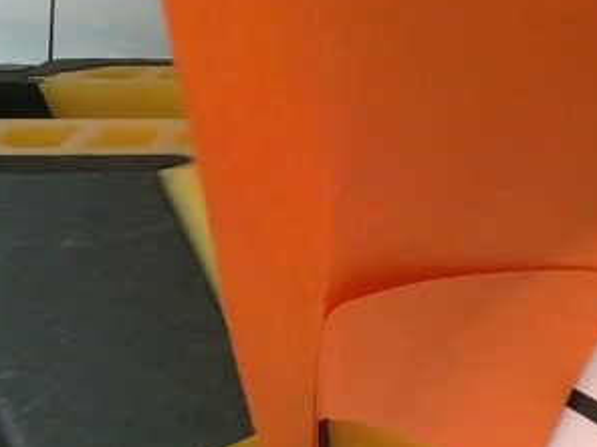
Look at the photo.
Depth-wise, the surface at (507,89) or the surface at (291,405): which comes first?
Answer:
surface at (291,405)
